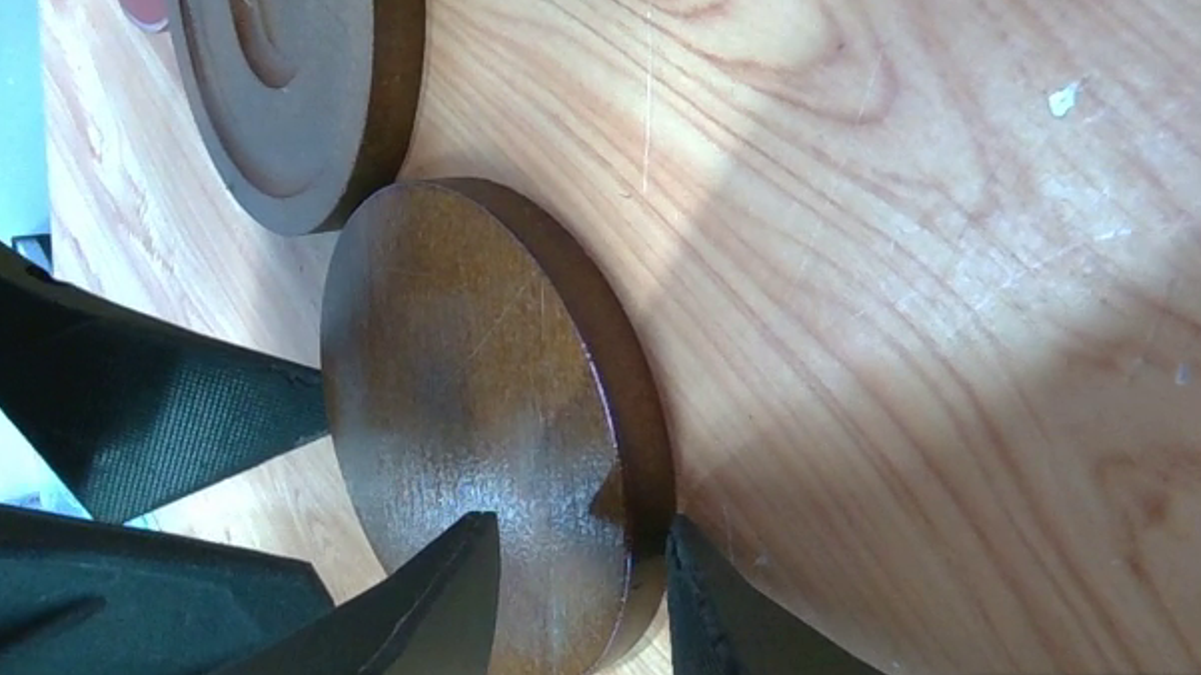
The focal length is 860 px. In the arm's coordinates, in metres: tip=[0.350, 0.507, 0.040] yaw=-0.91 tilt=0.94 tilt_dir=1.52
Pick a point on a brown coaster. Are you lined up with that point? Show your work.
Brown coaster: at (492, 408)
Spot straight below the gripper: (588, 523)
Error right in the image ≈ -0.025 m
Error up in the image ≈ 0.015 m
Image right, in the arm's axes = (cos(yaw), sin(yaw)) = (cos(-0.91), sin(-0.91)) = (0.614, -0.790)
Image up, in the arm's axes = (-sin(yaw), cos(yaw)) = (0.790, 0.614)
Move = error right × image right + error up × image up = -0.025 × (0.614, -0.790) + 0.015 × (0.790, 0.614) = (-0.004, 0.029) m
New position = tip + move = (0.350, 0.507) + (-0.004, 0.029) = (0.346, 0.536) m
Distance to move = √((-0.004)² + 0.029²) = 0.029 m
Lined up (within 0.02 m)? 0.029 ≥ 0.02, so no
